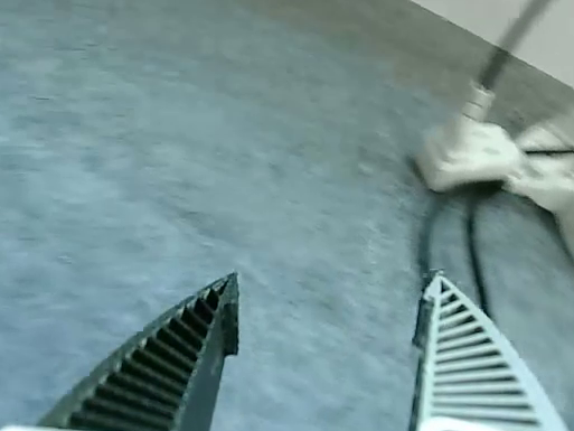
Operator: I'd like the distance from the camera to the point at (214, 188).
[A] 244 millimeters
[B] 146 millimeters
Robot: [A] 244 millimeters
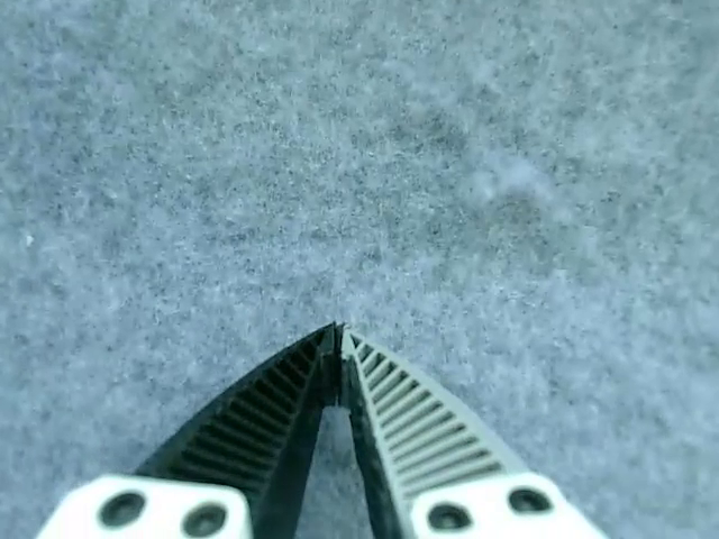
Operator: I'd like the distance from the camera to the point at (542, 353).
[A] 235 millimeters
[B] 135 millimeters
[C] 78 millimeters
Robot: [B] 135 millimeters
